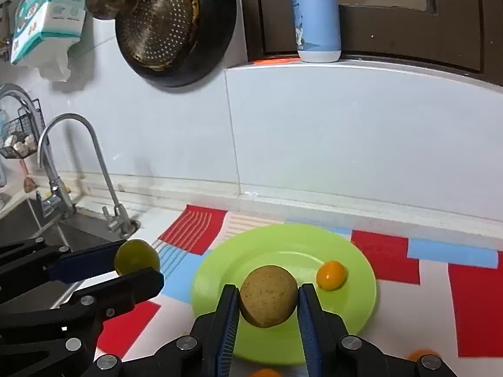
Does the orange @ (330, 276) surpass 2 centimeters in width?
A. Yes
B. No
A
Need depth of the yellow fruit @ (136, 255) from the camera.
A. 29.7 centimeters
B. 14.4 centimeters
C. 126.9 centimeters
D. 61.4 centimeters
B
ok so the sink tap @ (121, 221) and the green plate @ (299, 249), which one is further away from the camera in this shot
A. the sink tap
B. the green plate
A
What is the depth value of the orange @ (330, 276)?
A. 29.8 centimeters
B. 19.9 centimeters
A
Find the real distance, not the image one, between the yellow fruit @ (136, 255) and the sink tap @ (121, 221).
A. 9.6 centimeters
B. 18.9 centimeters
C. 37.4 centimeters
C
